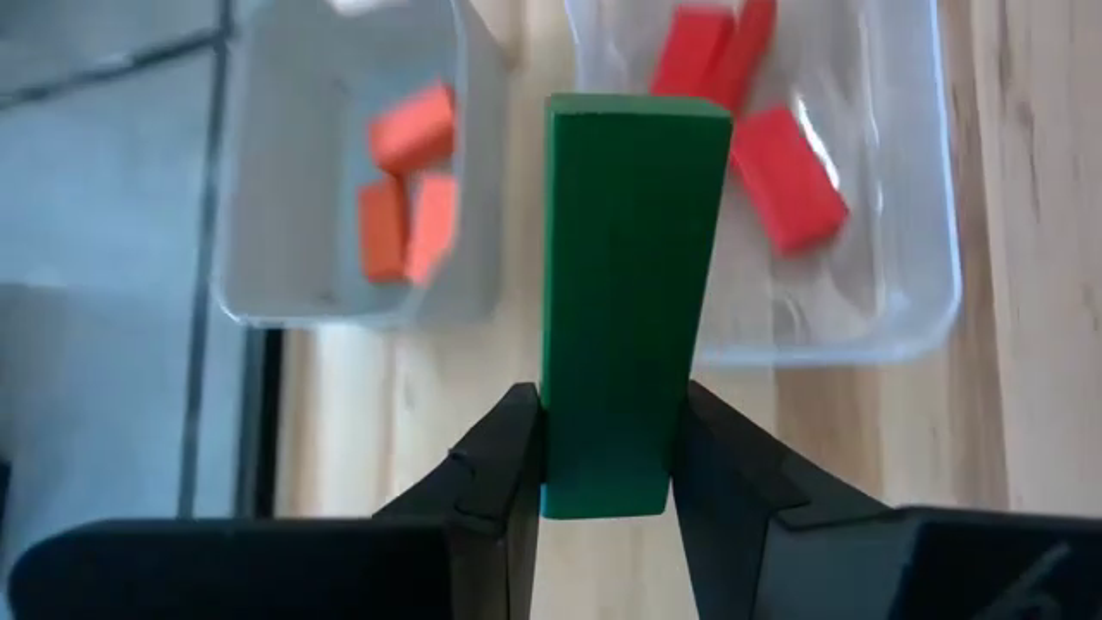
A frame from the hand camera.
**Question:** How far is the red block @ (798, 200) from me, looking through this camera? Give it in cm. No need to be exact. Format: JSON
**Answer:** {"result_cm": 24}

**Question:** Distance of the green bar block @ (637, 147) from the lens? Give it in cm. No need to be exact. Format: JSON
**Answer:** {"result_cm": 7}

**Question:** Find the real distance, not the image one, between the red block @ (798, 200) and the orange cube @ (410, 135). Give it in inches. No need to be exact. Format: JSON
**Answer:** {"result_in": 9}

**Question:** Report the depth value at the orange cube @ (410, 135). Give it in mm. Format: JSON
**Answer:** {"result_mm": 328}

